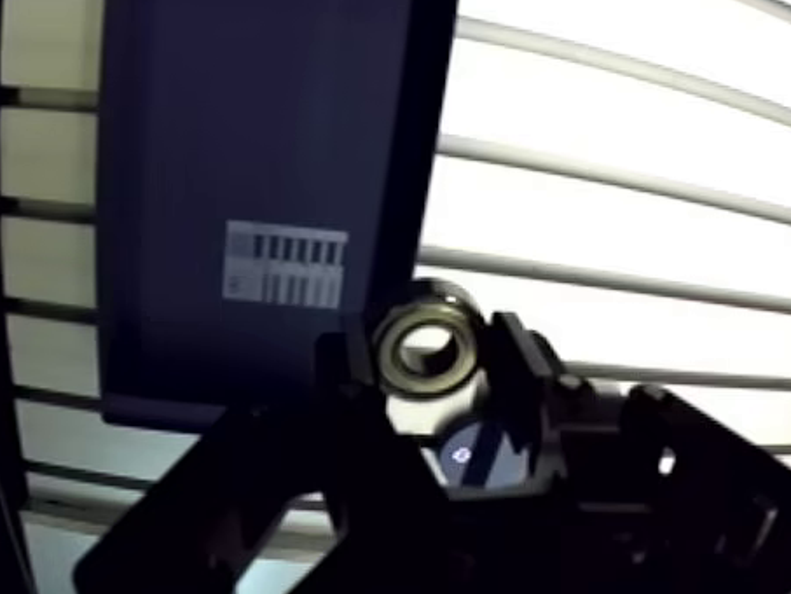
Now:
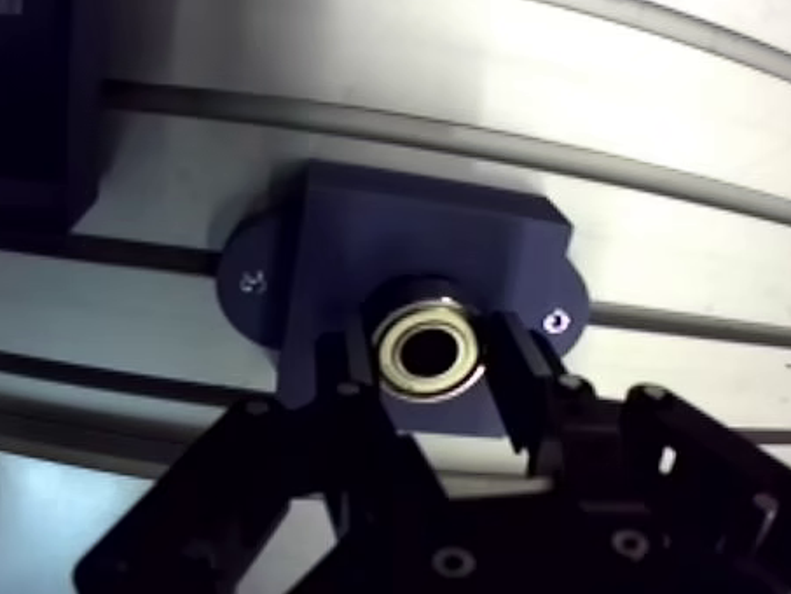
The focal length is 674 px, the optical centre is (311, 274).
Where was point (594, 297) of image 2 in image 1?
hidden
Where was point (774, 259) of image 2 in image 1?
[752, 409]
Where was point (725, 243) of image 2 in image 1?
[722, 405]
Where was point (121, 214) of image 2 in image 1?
hidden
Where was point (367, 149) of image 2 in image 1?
hidden
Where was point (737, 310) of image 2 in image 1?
hidden
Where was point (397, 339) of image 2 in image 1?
moved
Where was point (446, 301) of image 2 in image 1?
moved
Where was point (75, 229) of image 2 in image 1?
hidden
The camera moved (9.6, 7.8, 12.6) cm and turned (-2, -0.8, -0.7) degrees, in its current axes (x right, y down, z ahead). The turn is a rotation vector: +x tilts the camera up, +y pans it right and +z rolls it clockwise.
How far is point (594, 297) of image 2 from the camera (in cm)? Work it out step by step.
Match in image 1: hidden, so can't triangulate
Depth by eye ≈ 21.2 cm
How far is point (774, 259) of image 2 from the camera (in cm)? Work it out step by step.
Match in image 1: (752, 409)
Lens distortion: too large to triangulate
Depth by eye ≈ 20.5 cm
